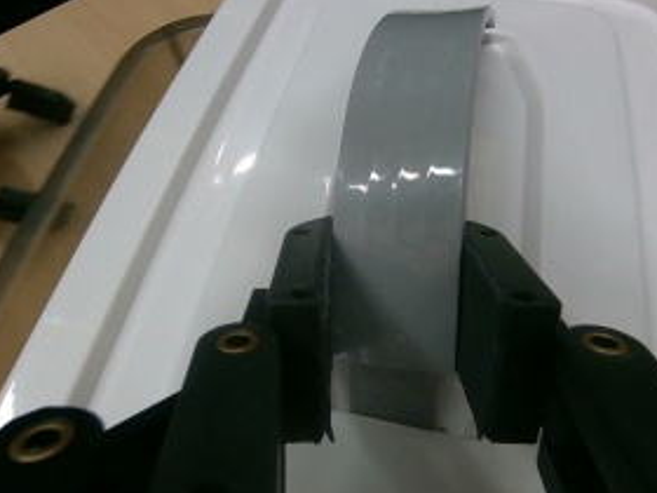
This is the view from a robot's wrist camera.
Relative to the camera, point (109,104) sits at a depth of 0.192 m.
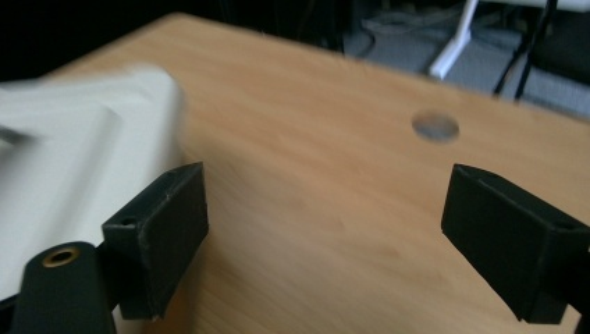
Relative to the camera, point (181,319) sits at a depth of 0.220 m.
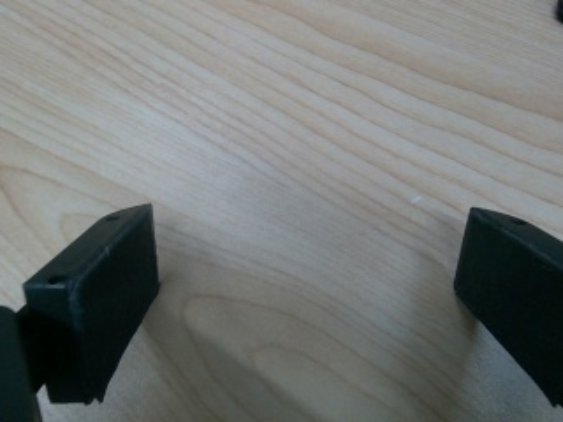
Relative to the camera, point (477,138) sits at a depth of 0.126 m.
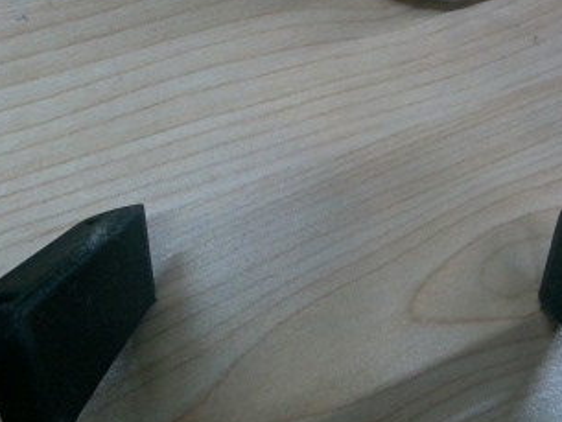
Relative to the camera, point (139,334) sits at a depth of 0.097 m.
